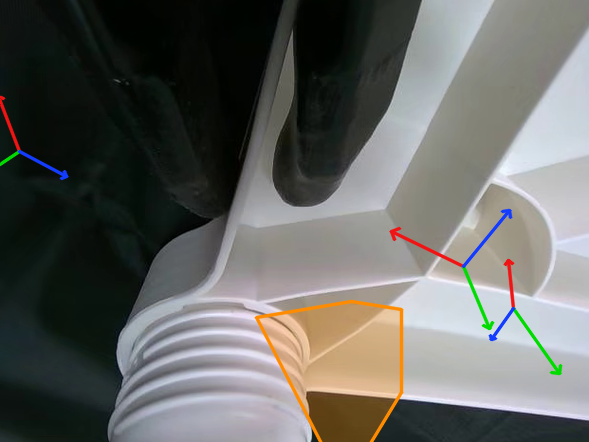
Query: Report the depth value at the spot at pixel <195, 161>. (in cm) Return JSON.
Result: {"estimate_cm": 7.0}
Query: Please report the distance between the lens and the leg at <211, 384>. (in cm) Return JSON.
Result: {"estimate_cm": 8.9}
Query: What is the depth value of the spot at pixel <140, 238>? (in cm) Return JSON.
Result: {"estimate_cm": 12.7}
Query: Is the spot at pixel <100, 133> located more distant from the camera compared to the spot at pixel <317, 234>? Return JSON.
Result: {"estimate": false}
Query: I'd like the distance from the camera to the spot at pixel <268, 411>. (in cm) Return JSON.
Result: {"estimate_cm": 9.0}
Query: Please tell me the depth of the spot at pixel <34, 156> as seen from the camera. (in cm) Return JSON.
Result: {"estimate_cm": 10.8}
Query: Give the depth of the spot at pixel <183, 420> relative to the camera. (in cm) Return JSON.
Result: {"estimate_cm": 8.3}
